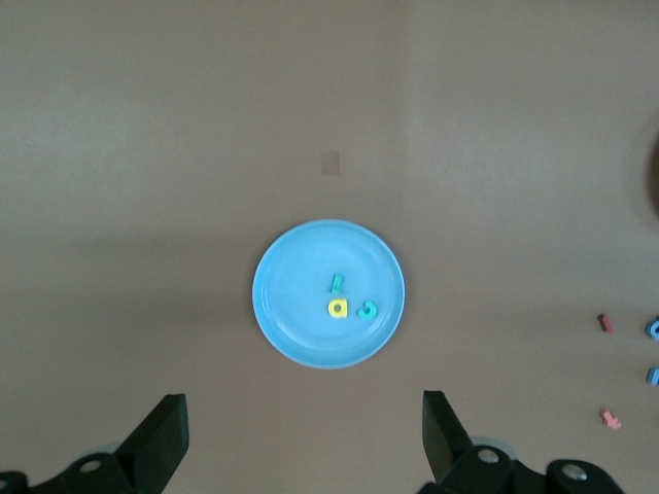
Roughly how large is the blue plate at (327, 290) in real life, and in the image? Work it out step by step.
Actual size ~ 19.9 cm
Opposite edges: (252, 294), (404, 294)
Apparent size = 404 - 252 = 152 px
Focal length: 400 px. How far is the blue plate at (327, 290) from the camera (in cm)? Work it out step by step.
Distance = focal length * actual size / apparent size = 400 * 19.9 / 152 = 52.4 cm
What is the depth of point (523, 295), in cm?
55.8
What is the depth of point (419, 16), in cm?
50.1
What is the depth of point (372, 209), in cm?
53.4
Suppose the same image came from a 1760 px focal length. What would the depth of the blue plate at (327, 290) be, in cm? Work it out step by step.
Distance = focal length * actual size / apparent size = 1760 * 19.9 / 152 = 230.4 cm
